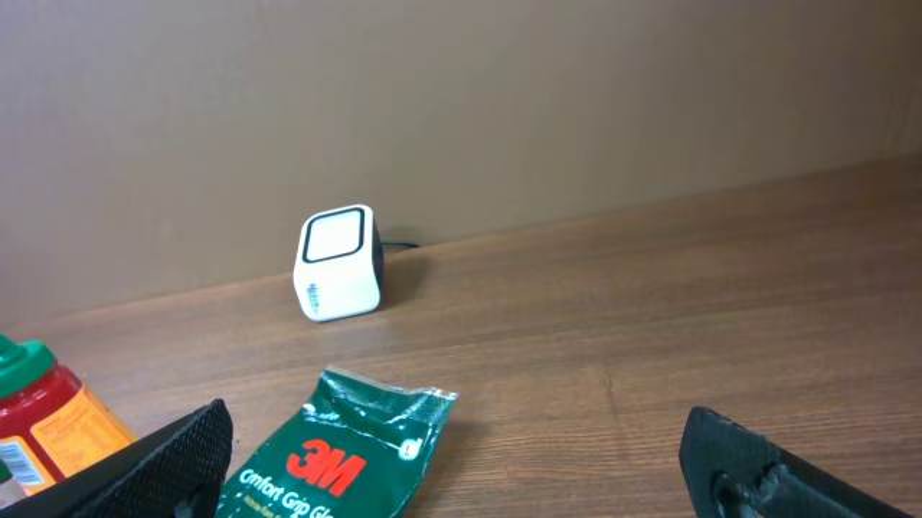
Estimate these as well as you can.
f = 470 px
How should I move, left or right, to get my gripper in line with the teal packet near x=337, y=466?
Left.
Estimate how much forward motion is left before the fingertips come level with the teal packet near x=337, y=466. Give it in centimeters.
15.1 centimetres.
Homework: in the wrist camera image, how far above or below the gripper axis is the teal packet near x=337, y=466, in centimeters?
Down 18.4 centimetres.
